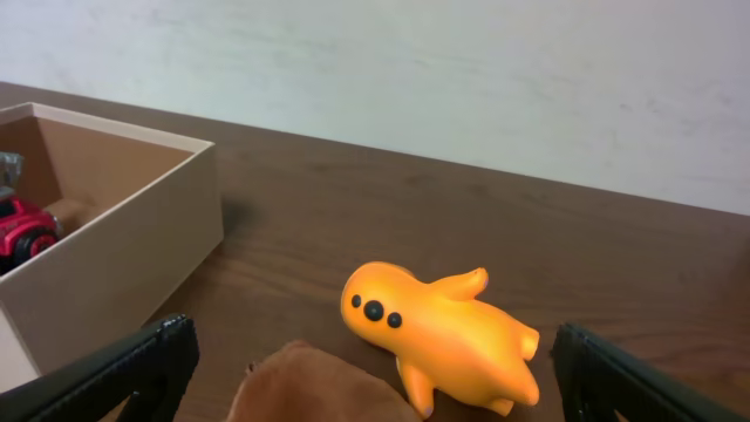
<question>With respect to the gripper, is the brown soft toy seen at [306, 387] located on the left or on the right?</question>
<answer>Left</answer>
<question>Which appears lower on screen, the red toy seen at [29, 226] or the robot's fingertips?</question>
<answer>The robot's fingertips</answer>
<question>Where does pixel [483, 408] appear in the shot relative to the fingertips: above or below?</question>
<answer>Below</answer>
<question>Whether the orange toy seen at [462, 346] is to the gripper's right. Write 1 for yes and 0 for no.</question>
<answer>1</answer>
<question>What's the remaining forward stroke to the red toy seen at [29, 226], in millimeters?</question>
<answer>Approx. 194 mm</answer>
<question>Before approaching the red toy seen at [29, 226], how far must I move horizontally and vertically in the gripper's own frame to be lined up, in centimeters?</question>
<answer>Left: 27.5 cm, down: 6.7 cm</answer>
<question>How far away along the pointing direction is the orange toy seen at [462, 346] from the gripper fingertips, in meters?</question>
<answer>Approx. 0.108 m</answer>
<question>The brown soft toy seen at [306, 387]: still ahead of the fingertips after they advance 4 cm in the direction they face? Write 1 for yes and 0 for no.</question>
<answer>1</answer>
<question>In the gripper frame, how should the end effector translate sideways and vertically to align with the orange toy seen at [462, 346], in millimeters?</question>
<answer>Right: 56 mm, down: 104 mm</answer>
